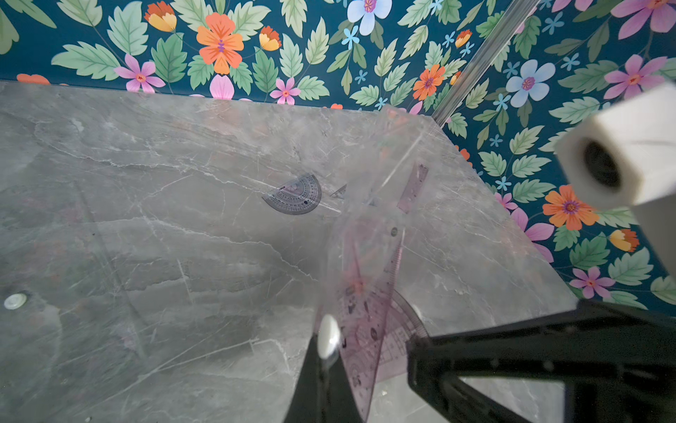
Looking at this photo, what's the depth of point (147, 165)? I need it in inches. 12.2
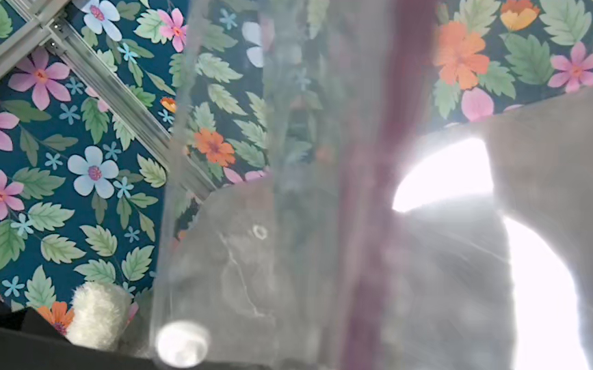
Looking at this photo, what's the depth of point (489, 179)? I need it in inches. 19.8
